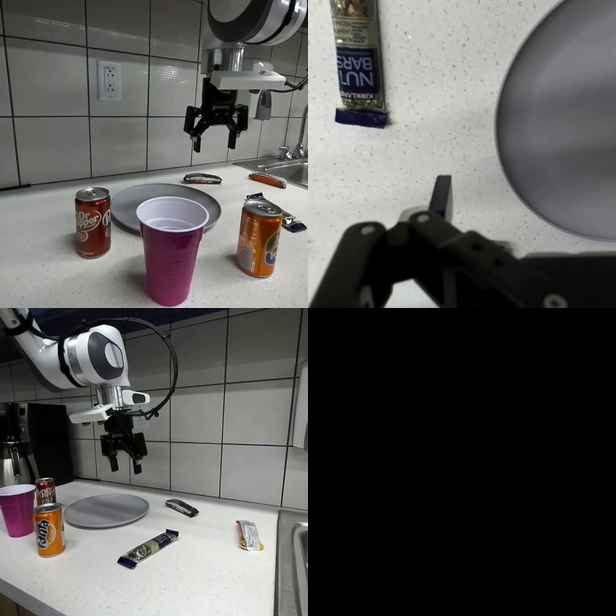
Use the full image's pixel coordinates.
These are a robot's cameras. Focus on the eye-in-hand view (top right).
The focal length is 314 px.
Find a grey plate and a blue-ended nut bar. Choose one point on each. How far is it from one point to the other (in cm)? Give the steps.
Grey plate: pixel (587, 107), depth ≈ 29.0 cm
Blue-ended nut bar: pixel (356, 70), depth ≈ 27.1 cm
Gap across the image ≈ 20.7 cm
Depth gap = 29.0 - 27.1 = 1.9 cm
Total distance = √(gap across the image² + depth gap²) = √(20.7² + 1.9²) = 20.8 cm
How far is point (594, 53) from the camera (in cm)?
27.0
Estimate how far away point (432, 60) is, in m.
0.279
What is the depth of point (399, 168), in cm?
32.8
